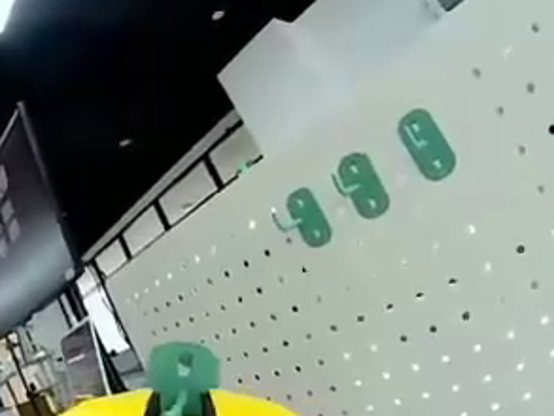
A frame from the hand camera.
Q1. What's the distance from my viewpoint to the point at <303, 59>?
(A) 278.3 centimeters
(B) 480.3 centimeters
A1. (A) 278.3 centimeters

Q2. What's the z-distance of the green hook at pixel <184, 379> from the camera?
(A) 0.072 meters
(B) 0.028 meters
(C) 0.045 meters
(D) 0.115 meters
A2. (D) 0.115 meters

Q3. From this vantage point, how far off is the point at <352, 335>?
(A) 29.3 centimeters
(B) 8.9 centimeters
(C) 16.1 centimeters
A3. (A) 29.3 centimeters

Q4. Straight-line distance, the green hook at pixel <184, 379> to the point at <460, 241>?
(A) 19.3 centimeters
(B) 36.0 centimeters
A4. (A) 19.3 centimeters

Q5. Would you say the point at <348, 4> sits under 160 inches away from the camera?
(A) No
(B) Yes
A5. (B) Yes

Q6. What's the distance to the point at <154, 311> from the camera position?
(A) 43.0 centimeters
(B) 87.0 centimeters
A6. (A) 43.0 centimeters

